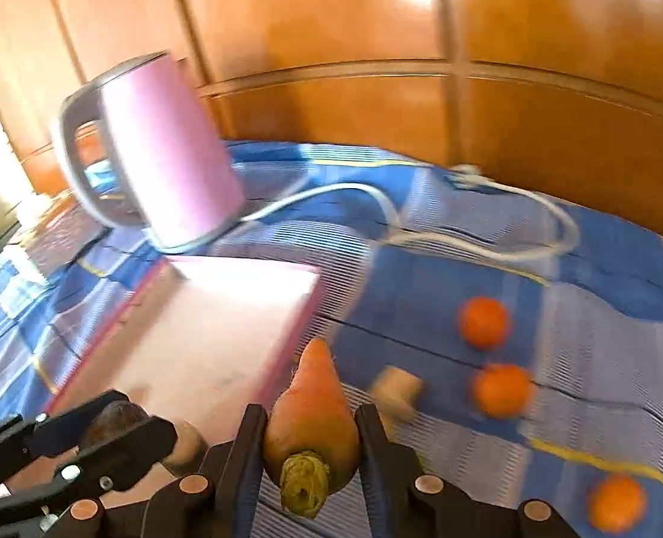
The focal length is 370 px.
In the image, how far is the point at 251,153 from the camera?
0.55 meters

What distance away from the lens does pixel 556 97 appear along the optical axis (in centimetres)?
32.9

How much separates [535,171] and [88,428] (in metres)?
0.50

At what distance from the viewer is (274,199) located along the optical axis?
48.8 cm

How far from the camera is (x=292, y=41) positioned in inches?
16.94

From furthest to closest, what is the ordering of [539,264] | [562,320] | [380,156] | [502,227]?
[380,156], [502,227], [539,264], [562,320]

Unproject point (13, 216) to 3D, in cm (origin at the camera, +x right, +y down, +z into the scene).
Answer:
(-328.4, -69.2, 274.8)

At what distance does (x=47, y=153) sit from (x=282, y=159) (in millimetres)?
954

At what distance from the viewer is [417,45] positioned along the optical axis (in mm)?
371

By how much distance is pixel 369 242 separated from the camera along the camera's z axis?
1.145ft

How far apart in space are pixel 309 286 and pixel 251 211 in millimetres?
215

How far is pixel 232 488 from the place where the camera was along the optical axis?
0.07 meters

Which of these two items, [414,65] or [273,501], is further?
[414,65]

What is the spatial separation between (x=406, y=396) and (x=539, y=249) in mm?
217

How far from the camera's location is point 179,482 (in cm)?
6.8

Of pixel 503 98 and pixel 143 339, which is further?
pixel 503 98

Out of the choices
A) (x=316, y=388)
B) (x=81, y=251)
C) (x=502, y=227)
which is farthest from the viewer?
(x=81, y=251)

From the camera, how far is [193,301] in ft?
1.16

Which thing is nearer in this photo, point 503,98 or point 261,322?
point 261,322

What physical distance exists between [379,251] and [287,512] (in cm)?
23.6

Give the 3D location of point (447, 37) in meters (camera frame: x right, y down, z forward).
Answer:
(0.135, -0.272, 0.349)

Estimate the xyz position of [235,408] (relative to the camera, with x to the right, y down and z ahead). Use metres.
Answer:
(-0.070, 0.102, 0.248)

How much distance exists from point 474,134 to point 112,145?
0.42 metres
